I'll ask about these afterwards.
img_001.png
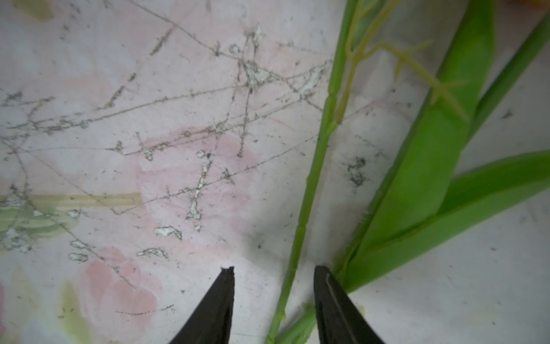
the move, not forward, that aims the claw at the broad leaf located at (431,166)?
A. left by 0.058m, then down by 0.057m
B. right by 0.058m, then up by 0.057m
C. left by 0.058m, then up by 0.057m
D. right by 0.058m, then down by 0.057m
B
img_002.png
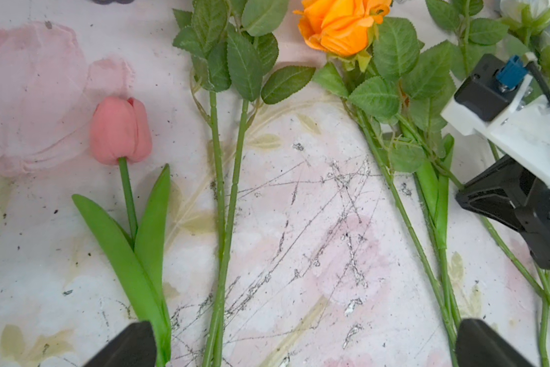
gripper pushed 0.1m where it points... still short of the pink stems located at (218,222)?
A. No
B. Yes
B
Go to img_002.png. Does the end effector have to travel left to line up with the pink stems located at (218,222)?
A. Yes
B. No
A
